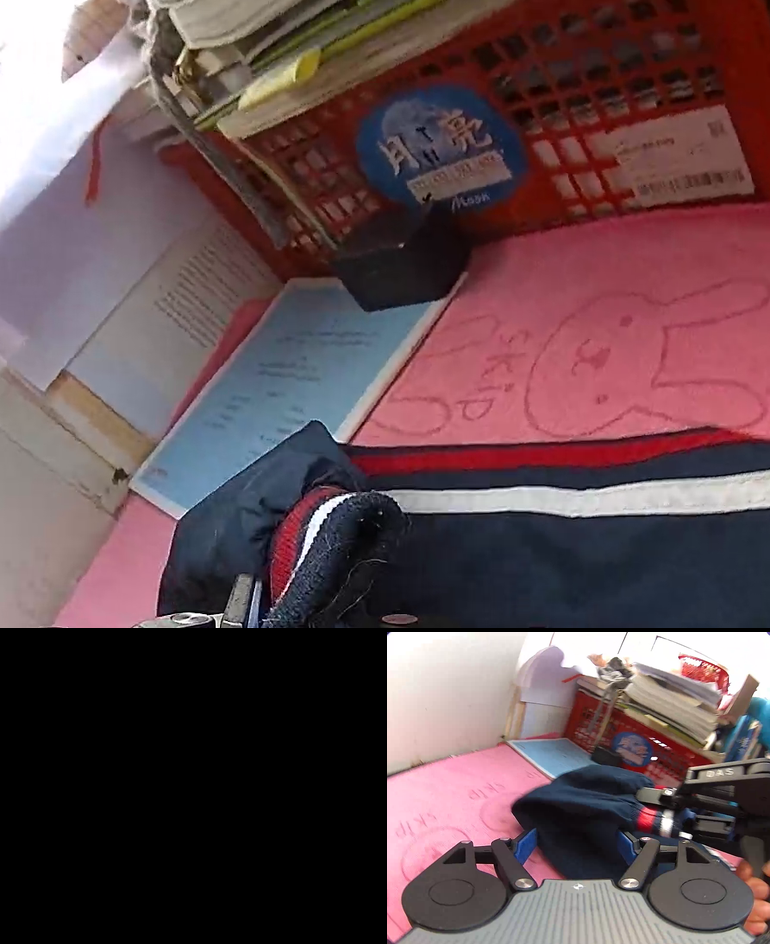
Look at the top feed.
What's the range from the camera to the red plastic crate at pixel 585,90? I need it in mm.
~263 mm

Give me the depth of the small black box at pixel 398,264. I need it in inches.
~13.5 in

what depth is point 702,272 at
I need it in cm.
~24.4 cm

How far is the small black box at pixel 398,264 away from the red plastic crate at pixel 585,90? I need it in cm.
~13.5 cm

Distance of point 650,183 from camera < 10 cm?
no

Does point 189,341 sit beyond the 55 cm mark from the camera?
no

